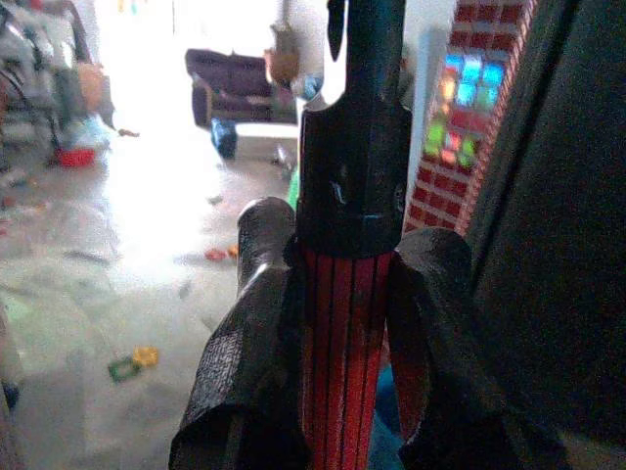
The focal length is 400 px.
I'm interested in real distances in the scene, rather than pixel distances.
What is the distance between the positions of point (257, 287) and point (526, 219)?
3.302 feet

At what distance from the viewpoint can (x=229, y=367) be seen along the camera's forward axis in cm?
6.0

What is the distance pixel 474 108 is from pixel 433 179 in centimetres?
18.4

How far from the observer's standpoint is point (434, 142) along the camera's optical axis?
93.0cm

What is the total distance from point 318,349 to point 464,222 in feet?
2.899

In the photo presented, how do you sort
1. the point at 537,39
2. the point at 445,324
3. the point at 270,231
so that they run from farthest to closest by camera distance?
1. the point at 537,39
2. the point at 270,231
3. the point at 445,324

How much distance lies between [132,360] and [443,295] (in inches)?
48.39

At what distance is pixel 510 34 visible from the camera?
2.452ft

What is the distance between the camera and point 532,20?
739 mm

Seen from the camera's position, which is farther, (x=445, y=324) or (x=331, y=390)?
(x=331, y=390)

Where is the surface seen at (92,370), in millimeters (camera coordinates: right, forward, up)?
(-605, 1069, -364)

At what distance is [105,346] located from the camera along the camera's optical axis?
1.152 metres

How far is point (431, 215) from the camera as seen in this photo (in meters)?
0.961

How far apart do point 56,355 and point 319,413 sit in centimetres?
126.0

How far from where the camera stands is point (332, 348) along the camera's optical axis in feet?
0.295

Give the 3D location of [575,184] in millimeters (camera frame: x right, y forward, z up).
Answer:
(588, 895, 117)

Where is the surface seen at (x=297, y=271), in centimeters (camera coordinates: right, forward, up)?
(-0.4, 7.8, -0.7)

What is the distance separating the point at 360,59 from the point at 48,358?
1.305 metres

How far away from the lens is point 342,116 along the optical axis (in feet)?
0.230

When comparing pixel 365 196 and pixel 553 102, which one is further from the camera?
pixel 553 102

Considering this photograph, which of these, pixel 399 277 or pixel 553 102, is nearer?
pixel 399 277

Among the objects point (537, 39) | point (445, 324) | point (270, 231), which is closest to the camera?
point (445, 324)

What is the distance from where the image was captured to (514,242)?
0.961 meters
